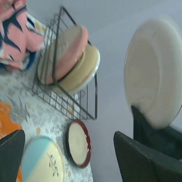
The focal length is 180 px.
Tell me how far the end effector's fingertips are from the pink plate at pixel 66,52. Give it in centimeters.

38.8 cm

